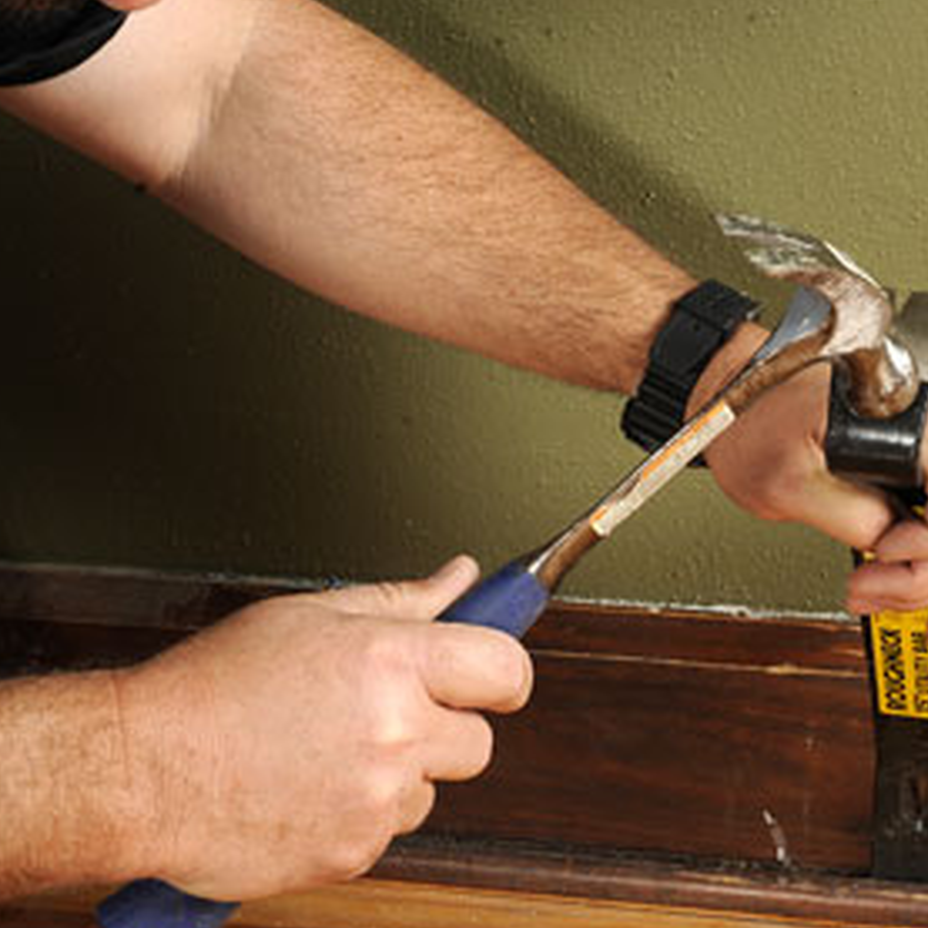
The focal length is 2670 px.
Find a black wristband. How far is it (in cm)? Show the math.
Position in the image: (681, 360)
Endpoints: (634, 440), (725, 286)
Size in the image = sqrt((725 - 634)**2 + (440 - 286)**2) = 179 px
Actual size ~ 7.0 cm
Distance = focal length * actual size / size in the image = 2670 * 7.0 / 179 = 104.4 cm
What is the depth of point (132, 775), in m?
0.91
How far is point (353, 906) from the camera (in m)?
1.25
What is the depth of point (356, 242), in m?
1.09
